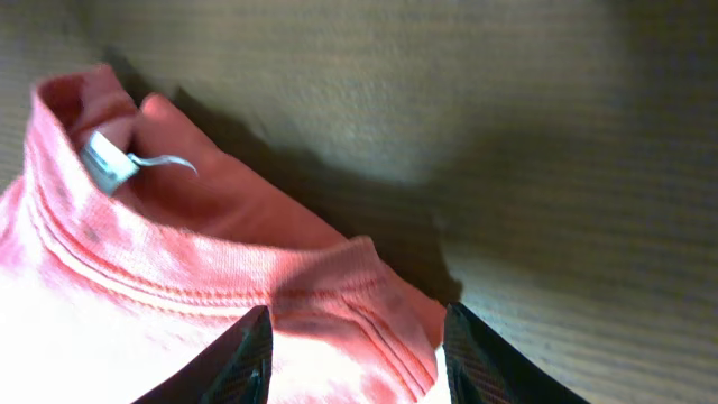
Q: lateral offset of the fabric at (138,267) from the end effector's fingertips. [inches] 3 in left
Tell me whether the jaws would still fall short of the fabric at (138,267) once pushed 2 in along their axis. nope
